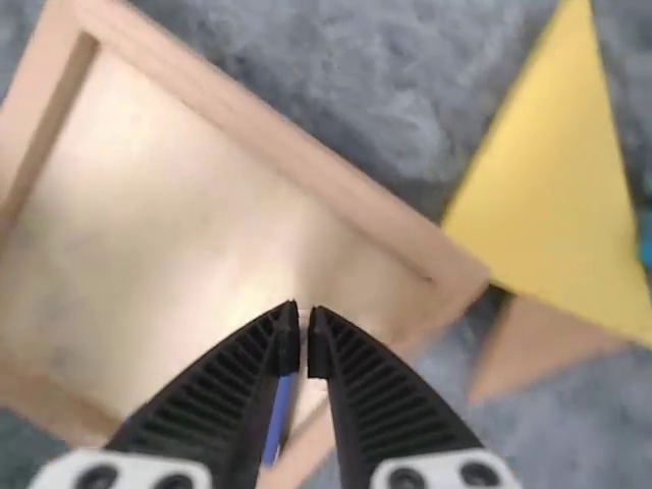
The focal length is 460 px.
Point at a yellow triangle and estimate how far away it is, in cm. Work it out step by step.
Position in the image: (540, 208)
Edge pixels: (451, 205), (623, 169)
Span in the image = sqrt((623 - 451)^2 + (205 - 169)^2) = 176 px
Actual span ≈ 4.2 cm
Distance from the camera = focal length * actual span / span in the image = 460 * 4.2 / 176 = 11.0 cm
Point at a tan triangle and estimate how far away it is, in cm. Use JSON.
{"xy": [537, 340], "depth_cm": 12.5}
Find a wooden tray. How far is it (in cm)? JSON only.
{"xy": [170, 209], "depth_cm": 12.4}
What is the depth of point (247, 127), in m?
0.103
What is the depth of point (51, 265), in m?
0.131
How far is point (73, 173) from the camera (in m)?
0.122
